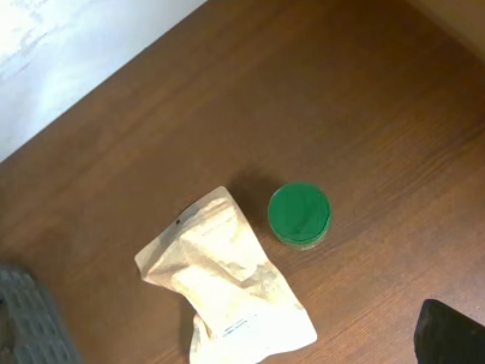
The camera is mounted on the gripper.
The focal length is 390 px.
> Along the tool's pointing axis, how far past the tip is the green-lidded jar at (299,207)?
11.6 inches from the fingertips.
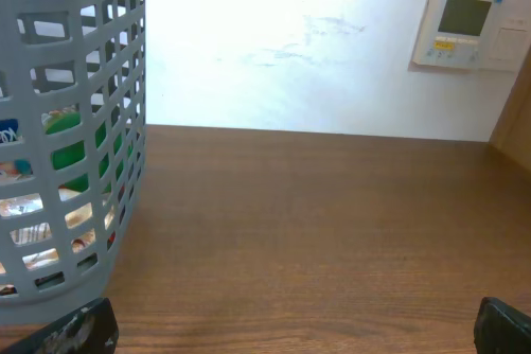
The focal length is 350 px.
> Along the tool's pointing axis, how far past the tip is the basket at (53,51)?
4.2 inches from the fingertips.
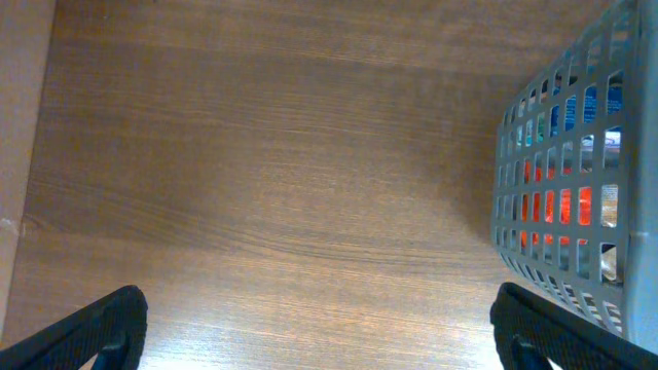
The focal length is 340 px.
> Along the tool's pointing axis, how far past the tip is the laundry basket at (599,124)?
4.8 inches from the fingertips.
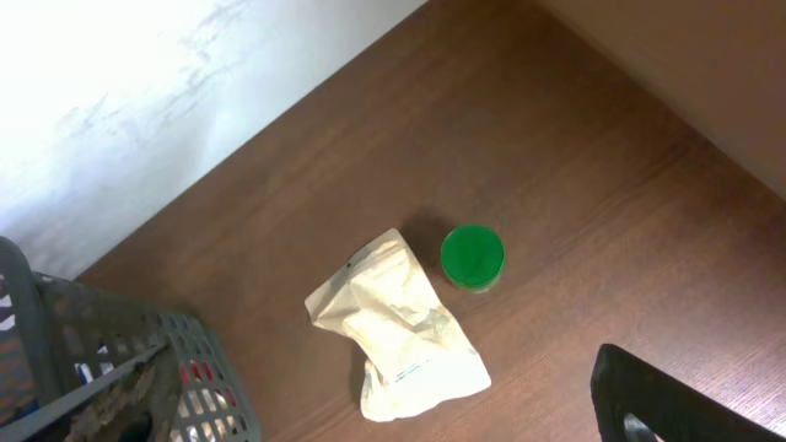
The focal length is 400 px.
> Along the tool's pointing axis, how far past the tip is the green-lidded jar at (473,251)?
11.6 inches from the fingertips.
